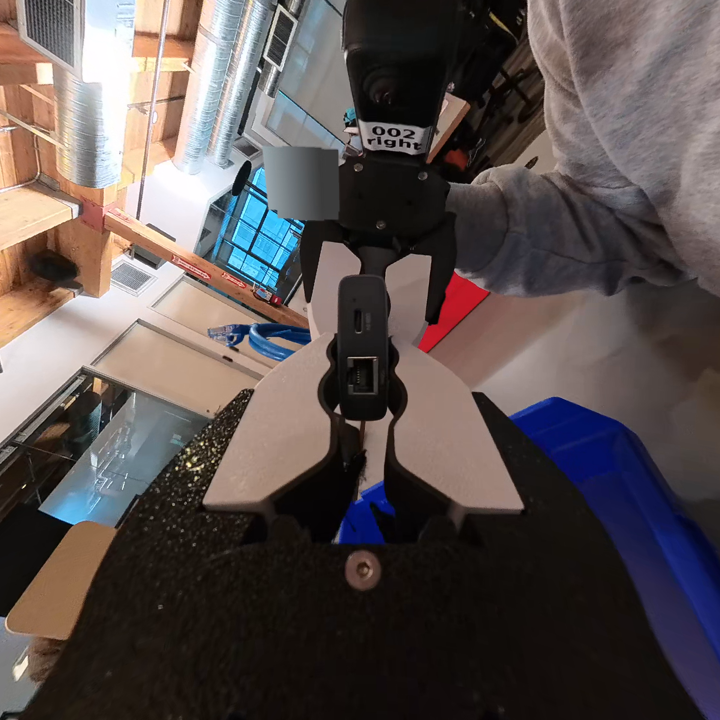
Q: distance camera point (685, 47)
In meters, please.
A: It's 0.148 m away.
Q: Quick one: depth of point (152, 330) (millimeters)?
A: That's 4272 mm.
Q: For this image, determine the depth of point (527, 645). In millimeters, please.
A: 42 mm.
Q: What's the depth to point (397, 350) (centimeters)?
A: 11.4 cm from the camera.
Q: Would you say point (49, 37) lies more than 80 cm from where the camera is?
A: yes
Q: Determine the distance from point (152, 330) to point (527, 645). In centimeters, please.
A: They're about 517.9 cm apart.
